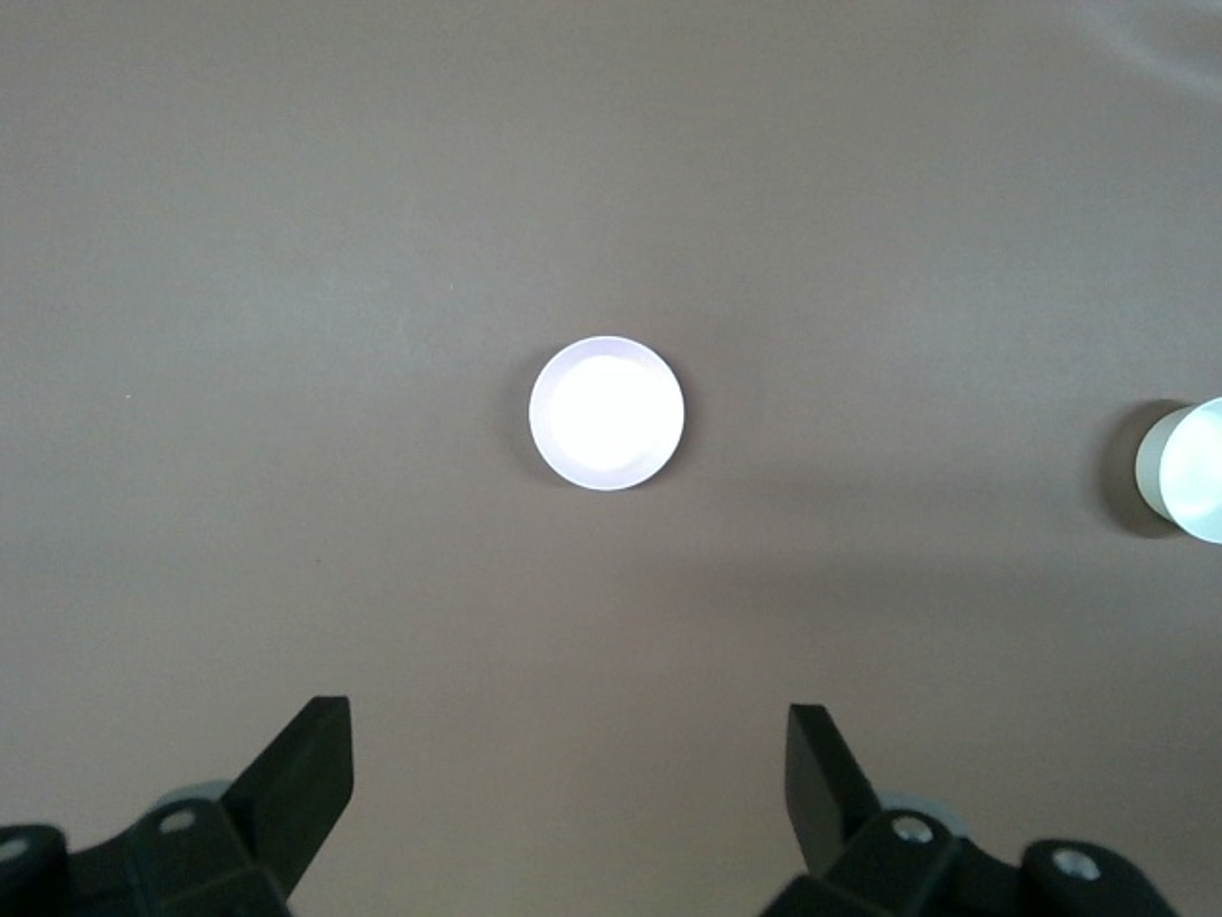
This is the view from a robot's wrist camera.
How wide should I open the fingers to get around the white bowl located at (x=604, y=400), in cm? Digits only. 12.2
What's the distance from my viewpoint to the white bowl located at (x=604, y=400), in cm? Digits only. 60.7
